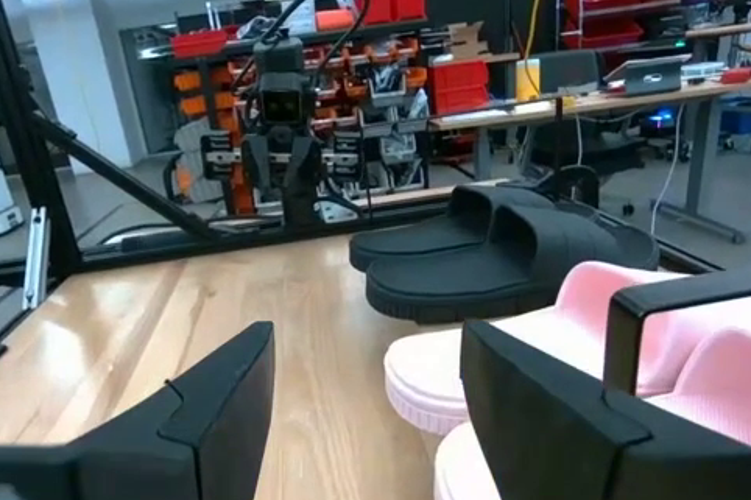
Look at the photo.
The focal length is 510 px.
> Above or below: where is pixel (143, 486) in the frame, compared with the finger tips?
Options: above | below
below
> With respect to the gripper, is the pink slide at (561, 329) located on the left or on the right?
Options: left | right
right
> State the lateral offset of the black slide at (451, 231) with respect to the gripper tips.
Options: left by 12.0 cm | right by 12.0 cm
right by 12.0 cm
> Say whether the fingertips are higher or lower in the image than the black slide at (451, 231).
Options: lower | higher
lower
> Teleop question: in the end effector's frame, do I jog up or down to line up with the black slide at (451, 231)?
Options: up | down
down
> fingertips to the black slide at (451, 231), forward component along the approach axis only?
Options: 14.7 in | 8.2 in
14.7 in
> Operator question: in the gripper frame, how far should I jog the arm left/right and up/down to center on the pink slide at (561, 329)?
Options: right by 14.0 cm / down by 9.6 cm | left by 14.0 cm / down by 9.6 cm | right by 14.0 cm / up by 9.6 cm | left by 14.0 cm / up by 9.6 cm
right by 14.0 cm / down by 9.6 cm
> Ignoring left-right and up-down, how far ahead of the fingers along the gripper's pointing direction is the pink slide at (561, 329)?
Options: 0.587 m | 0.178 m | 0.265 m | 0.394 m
0.178 m
